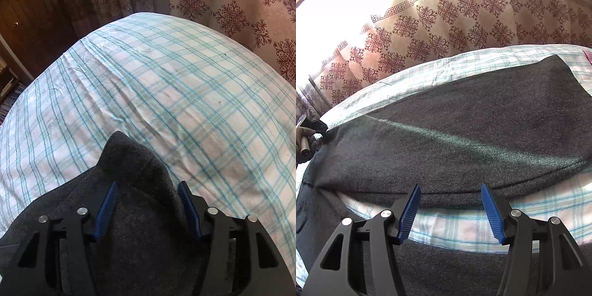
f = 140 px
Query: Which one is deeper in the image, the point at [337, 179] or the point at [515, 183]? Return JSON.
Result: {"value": "point at [337, 179]"}
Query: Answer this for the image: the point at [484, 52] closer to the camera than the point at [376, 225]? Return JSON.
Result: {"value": false}
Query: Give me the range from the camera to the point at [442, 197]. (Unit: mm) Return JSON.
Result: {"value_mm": 139}
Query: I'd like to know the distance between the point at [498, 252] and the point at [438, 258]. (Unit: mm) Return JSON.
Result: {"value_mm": 55}
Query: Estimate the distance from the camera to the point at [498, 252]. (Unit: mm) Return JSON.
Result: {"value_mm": 92}
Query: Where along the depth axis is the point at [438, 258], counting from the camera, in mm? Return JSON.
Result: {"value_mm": 101}
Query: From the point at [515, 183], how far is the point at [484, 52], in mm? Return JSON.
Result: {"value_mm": 342}
